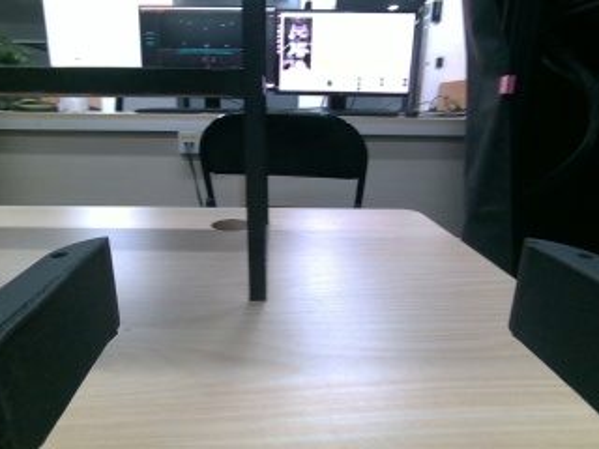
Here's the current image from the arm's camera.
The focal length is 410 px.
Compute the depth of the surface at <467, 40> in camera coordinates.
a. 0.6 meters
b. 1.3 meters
b
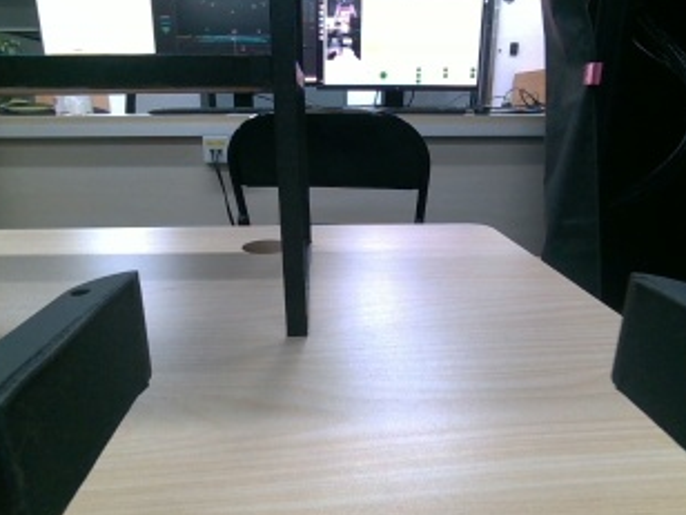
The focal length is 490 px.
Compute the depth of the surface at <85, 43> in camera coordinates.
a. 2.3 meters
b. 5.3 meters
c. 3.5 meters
c
